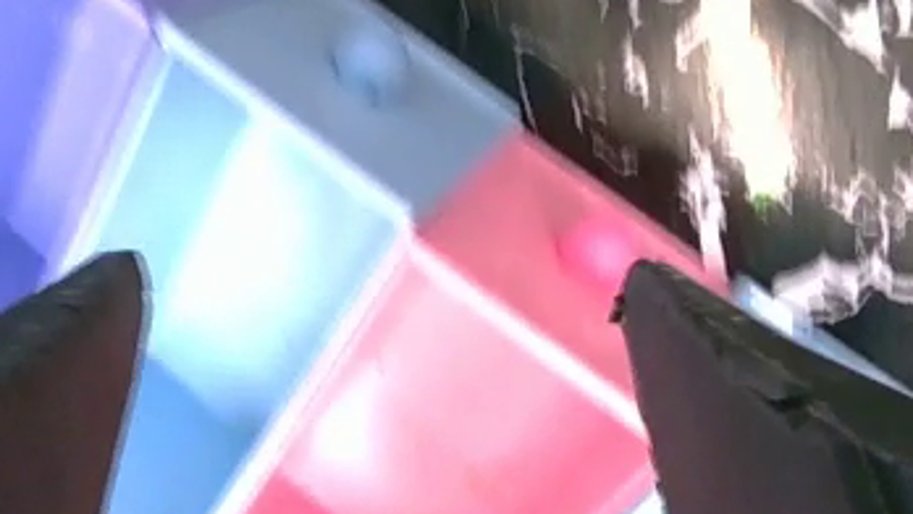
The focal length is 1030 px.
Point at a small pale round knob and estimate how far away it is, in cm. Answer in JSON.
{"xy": [373, 61], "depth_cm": 25.6}
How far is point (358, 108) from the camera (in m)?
0.25
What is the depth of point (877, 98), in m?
0.25
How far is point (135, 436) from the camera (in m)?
0.34
